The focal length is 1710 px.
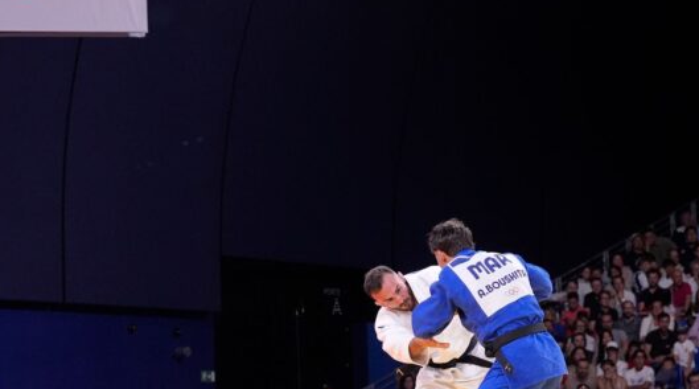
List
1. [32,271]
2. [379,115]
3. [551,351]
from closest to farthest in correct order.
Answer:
[551,351], [32,271], [379,115]

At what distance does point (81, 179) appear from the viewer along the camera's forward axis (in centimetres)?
2465

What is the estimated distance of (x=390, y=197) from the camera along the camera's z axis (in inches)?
1146

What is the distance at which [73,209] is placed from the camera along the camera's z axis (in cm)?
2458

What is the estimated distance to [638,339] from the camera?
25362 millimetres

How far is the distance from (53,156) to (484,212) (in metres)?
9.23

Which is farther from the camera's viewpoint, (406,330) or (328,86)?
(328,86)

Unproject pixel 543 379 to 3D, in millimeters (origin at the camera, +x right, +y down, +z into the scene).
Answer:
(1238, 1175, 10955)

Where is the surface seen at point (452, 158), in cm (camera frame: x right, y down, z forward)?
(180, -63, 2998)

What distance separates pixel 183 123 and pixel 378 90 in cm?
401

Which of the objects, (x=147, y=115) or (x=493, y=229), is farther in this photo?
(x=493, y=229)

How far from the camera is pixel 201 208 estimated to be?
86.0 feet

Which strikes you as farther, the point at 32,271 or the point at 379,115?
the point at 379,115

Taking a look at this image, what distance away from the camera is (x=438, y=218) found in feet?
98.3

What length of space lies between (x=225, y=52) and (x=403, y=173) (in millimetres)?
4742

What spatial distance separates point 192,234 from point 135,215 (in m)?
1.14

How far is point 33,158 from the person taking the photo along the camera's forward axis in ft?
78.7

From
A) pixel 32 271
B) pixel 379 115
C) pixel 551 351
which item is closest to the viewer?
pixel 551 351

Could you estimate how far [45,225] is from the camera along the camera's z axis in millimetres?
24258

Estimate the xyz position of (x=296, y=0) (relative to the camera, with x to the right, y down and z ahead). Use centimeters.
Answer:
(-81, -298, 2640)

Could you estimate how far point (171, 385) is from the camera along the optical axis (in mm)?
26280

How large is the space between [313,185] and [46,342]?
5521 millimetres

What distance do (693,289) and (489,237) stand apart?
552 cm
